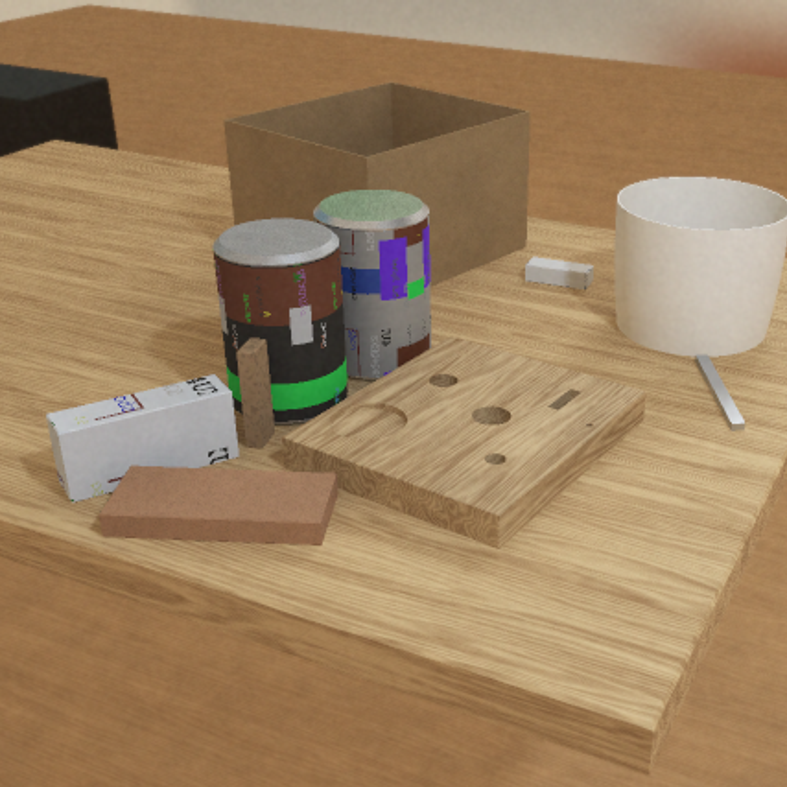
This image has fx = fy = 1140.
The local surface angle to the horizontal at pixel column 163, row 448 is 90°.
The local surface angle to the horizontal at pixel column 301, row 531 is 88°.
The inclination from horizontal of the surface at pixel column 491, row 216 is 90°.
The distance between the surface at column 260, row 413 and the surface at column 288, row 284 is 3.0 inches.
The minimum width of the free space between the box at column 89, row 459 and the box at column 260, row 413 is 0.3 inches.
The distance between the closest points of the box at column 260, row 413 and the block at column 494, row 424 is 1.0 inches.
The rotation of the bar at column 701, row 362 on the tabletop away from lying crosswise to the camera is 90°.
